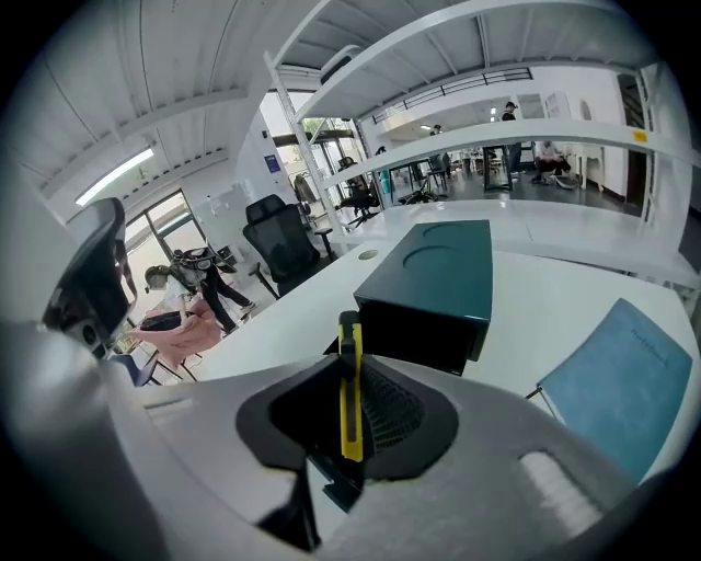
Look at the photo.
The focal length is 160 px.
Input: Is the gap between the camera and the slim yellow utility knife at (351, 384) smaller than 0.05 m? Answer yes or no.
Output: No.
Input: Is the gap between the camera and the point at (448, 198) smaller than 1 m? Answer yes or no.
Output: No.
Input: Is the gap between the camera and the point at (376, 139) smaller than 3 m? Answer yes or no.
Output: No.
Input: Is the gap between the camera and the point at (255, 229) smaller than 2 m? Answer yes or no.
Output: Yes.
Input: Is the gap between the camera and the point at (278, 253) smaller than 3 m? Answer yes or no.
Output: Yes.
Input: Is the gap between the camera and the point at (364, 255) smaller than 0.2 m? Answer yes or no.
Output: No.
